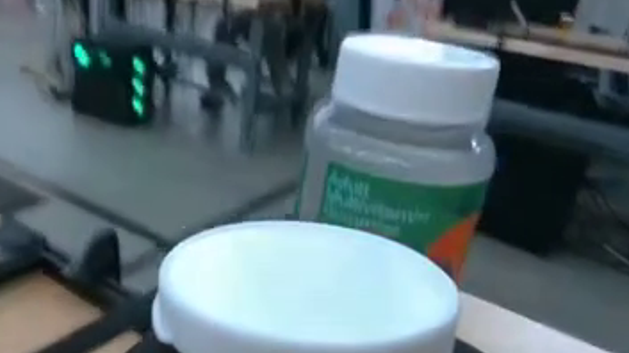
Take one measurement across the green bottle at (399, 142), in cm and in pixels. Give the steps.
Physical size ≈ 6.2 cm
Opposite edges: (311, 114), (493, 173)
Size in pixels = √((493 − 311)² + (173 − 114)²) = 191 px
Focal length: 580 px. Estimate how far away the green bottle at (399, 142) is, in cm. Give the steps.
Distance from the camera = focal length × physical size ÷ size in pixels = 580 × 6.2 ÷ 191 = 18.8 cm
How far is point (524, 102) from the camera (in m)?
2.192
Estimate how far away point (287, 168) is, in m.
2.781
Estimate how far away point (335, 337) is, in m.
0.070
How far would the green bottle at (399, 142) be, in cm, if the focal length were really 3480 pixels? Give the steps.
Distance from the camera = focal length × physical size ÷ size in pixels = 3480 × 6.2 ÷ 191 = 113.0 cm
